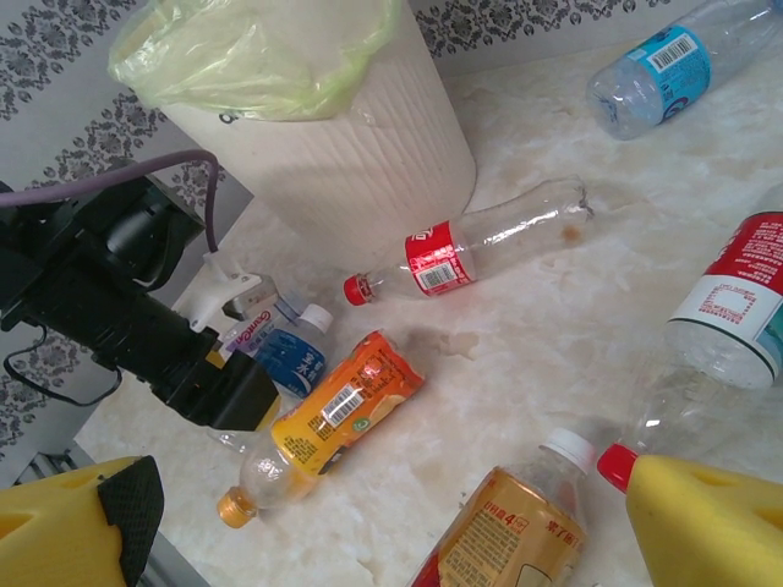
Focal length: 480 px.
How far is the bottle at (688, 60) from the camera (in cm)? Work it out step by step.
Physical size ≈ 6.6 cm
Edges: (667, 27), (708, 89)
Size in the image = √((708 − 667)² + (89 − 27)²) = 74 px
Depth = focal length × physical size / size in the image = 480 × 6.6 / 74 = 42.8 cm
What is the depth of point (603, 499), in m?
0.304
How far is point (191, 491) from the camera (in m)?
0.493
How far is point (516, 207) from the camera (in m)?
0.420
